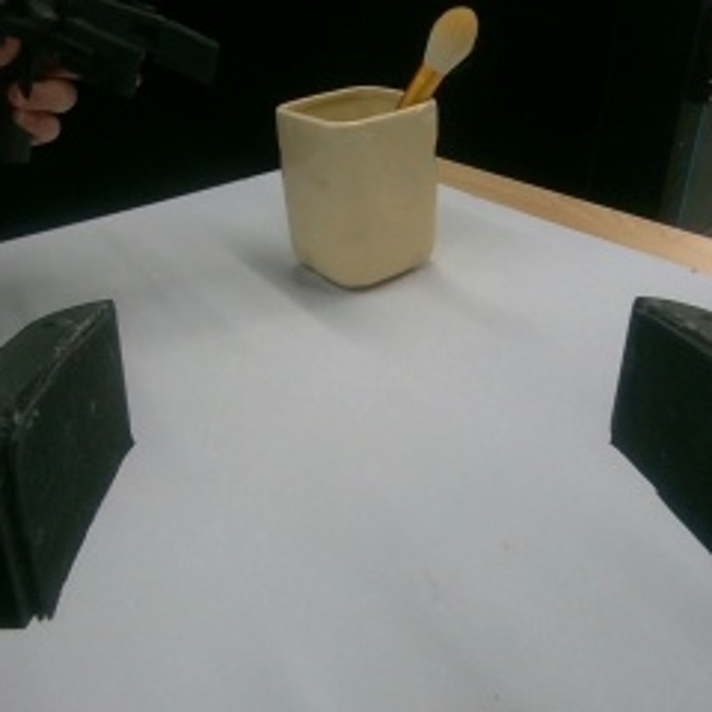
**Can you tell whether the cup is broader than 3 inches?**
Yes

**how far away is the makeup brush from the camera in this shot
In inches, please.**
14.5 inches

